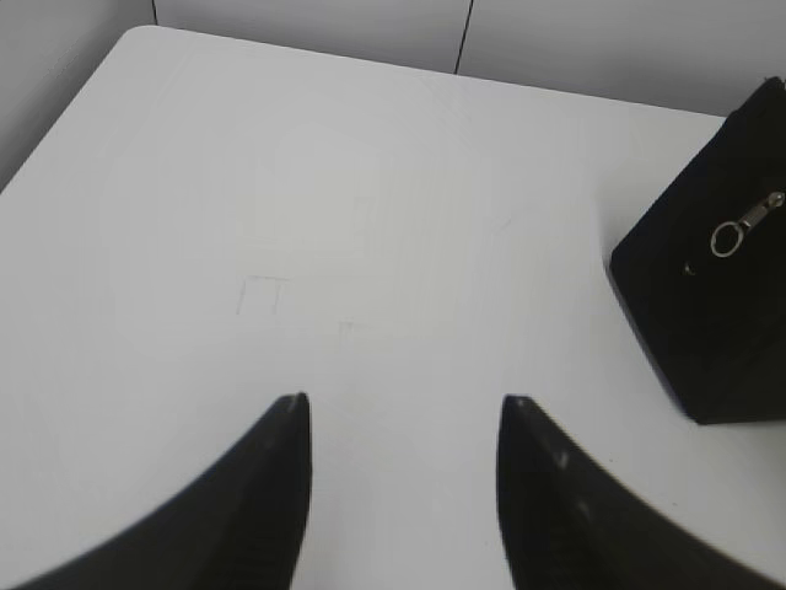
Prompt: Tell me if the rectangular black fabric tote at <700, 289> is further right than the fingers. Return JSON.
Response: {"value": true}

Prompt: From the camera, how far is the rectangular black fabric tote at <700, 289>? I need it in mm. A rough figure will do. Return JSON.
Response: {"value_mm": 374}

